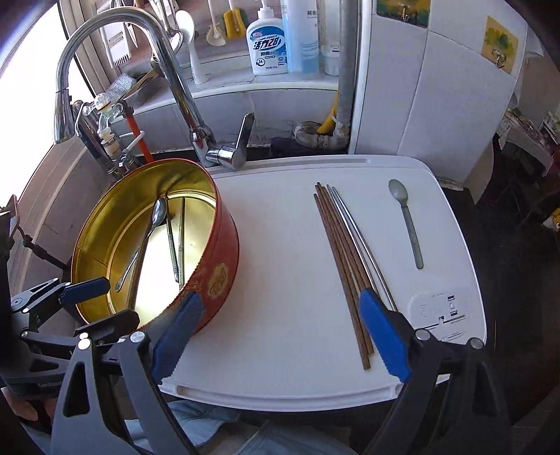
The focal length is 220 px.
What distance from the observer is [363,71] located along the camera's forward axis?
0.795 feet

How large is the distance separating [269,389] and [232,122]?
0.502 m

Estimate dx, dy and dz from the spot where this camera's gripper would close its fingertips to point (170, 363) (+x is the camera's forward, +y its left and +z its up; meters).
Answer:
(-0.061, 0.048, -0.018)

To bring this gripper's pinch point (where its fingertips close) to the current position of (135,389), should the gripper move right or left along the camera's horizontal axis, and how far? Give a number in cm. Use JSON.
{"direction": "left", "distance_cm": 4.7}

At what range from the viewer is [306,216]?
12.02 inches

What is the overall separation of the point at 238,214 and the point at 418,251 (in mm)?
270

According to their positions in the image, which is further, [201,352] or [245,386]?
[201,352]

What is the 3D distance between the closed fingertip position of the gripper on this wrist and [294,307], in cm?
12.4

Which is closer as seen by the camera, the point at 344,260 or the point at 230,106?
the point at 344,260

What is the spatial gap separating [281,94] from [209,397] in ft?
1.667

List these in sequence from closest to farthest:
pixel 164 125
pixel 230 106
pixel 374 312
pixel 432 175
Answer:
pixel 374 312 → pixel 432 175 → pixel 230 106 → pixel 164 125

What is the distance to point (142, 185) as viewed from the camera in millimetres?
318

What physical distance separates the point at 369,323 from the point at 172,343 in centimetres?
9.4

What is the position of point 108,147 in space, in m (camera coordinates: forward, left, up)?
(0.260, 0.305, 0.150)

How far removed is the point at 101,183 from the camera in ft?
1.548

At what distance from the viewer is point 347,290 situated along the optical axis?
240 mm

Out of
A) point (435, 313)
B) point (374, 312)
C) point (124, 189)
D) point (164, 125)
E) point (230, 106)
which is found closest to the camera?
point (374, 312)

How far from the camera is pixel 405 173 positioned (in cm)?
33.3

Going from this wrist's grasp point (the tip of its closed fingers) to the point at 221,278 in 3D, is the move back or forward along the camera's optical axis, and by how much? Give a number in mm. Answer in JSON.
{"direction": "forward", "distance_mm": 102}

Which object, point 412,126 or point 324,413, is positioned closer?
point 324,413

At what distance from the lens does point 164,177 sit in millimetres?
322

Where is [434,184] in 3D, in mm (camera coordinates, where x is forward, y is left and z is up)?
(314, -279, 89)

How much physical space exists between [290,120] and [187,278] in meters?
0.368

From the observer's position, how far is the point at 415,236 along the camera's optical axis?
26.6 cm

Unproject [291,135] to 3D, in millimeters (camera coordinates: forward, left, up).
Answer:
(447, -20, 220)

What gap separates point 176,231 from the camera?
0.313 meters

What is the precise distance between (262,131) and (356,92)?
0.767ft
